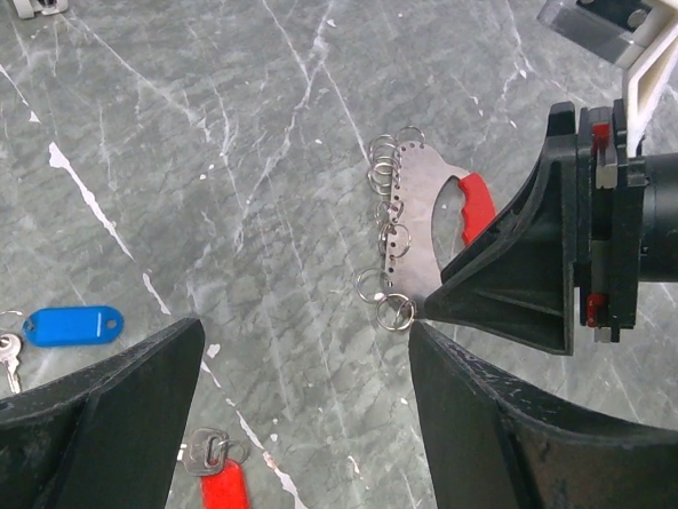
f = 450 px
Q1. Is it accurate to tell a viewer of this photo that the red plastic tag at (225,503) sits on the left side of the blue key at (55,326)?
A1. no

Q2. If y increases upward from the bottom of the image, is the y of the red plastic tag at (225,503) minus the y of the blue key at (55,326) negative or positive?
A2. negative

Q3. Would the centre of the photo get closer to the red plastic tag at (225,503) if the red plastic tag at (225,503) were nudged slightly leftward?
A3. no

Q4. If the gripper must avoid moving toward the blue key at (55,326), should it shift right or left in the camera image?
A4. right

